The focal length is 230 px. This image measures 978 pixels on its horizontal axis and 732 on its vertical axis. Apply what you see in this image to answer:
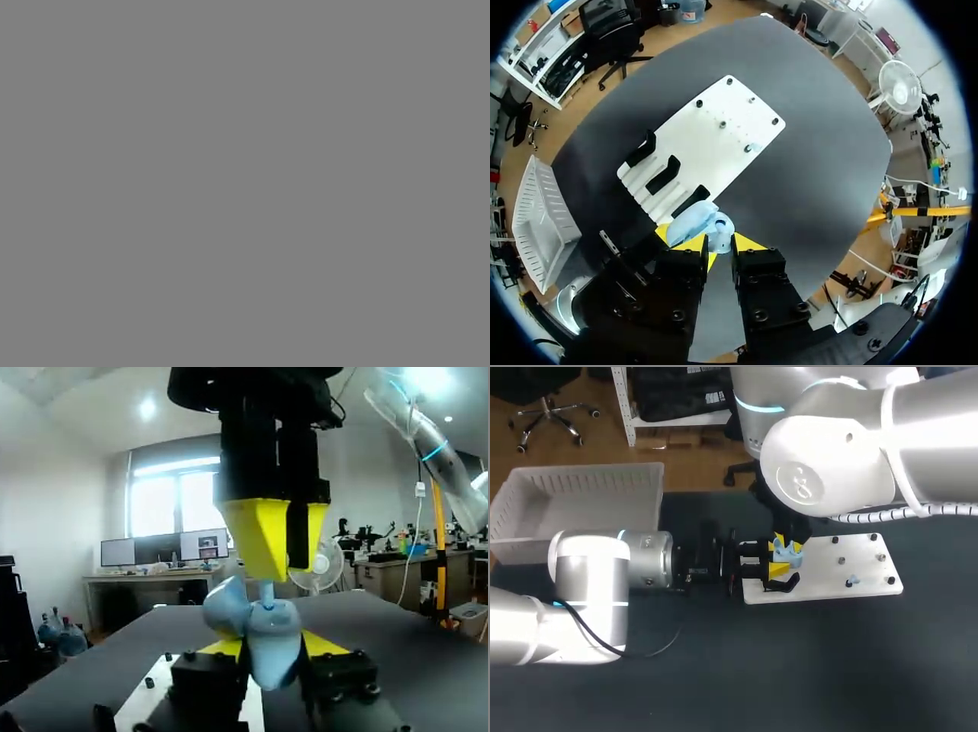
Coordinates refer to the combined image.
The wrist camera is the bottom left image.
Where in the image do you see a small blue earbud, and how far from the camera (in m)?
(268, 595), 0.108 m

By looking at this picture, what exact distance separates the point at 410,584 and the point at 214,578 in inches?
70.59

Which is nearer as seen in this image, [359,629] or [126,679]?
[126,679]

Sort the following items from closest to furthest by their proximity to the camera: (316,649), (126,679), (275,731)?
(316,649) → (275,731) → (126,679)

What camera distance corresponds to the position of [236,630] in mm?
103

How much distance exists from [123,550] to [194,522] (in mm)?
1021

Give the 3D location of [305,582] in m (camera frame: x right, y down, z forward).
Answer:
(0.332, 0.185, 1.205)

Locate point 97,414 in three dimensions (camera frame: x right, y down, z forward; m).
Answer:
(-1.747, -1.509, 1.865)

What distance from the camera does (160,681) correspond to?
0.250 m

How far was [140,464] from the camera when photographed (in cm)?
298.6

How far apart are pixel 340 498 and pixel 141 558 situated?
2.599 m

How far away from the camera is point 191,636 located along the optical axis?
44.0cm

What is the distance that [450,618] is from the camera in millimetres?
693

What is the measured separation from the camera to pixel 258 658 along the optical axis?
98mm

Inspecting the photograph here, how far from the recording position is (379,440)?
8.458 feet

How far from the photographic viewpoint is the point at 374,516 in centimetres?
262.1

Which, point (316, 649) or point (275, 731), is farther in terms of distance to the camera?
point (275, 731)

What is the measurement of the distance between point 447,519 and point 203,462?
367.0 centimetres
